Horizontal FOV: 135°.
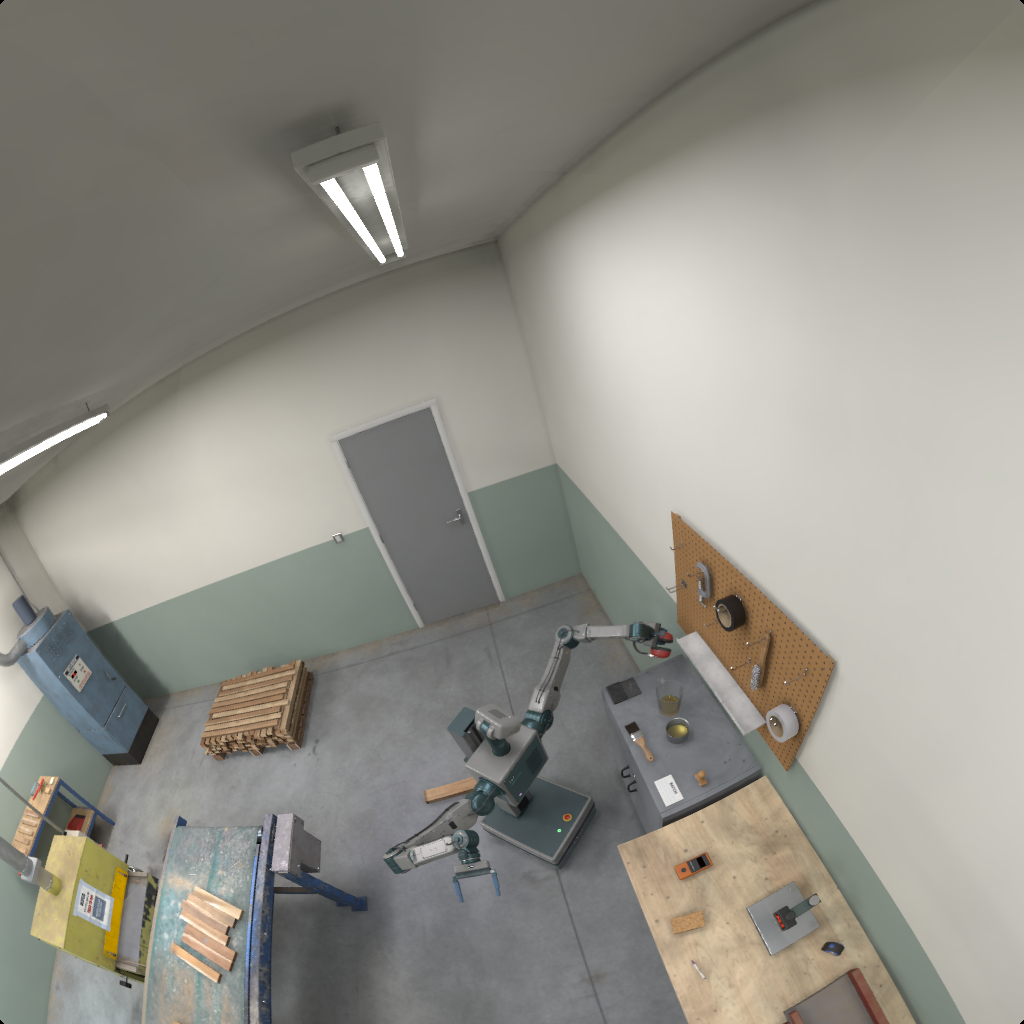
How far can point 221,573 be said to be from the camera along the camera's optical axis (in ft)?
11.389

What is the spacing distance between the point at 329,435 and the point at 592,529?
2166mm

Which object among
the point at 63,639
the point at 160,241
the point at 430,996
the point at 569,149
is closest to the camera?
the point at 160,241

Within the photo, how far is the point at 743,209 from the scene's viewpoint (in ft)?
2.183

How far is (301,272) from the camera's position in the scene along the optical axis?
1.703 meters

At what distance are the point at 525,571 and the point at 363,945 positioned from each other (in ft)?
11.142

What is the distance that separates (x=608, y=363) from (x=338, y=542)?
9.179 feet

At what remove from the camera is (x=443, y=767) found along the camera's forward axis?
8.804 ft

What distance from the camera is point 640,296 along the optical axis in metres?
1.271

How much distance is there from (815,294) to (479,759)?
6.149 ft

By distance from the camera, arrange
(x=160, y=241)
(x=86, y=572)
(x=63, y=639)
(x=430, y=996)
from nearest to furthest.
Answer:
(x=160, y=241), (x=430, y=996), (x=63, y=639), (x=86, y=572)

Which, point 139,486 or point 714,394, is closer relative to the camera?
point 714,394

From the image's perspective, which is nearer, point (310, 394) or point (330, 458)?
point (310, 394)

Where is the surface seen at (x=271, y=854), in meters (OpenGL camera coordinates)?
(-1.253, -1.784, -1.517)

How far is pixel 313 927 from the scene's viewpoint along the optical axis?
1.626 meters

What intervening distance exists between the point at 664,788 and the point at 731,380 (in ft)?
4.926

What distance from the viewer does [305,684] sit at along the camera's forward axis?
3.550 meters

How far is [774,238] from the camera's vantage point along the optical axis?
0.630 m

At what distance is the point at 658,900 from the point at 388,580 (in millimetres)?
3352

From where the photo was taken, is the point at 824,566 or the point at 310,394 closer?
the point at 824,566

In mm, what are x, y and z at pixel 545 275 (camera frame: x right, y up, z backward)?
(182, 1283, -2115)

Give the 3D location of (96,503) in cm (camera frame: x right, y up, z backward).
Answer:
(-406.2, 8.3, -286.8)

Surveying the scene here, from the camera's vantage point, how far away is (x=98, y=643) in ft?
11.328
